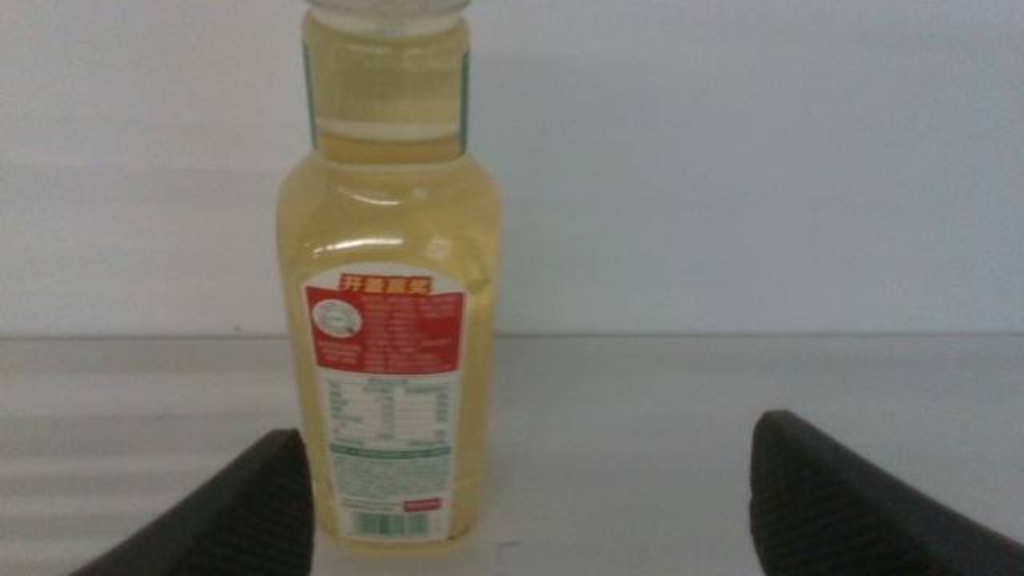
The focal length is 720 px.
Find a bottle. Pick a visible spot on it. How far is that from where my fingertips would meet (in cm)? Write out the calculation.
Where the fingertips would meet: pixel (542, 464), depth ≈ 11.9 cm
Bottle: pixel (389, 194), depth ≈ 18.2 cm
Forward = object depth - fingertip depth = 18.2 - 11.9 = 6.3 cm
Right of the fingertips ≈ -3.7 cm
Down from the fingertips ≈ -5.3 cm
Total distance = √(forward² + right² + down²) = √(6.3² + (-3.7)² + (-5.3)²) = 9.0 cm
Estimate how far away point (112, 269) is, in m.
0.33
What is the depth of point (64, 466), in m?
0.29
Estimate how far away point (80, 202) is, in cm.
31.2
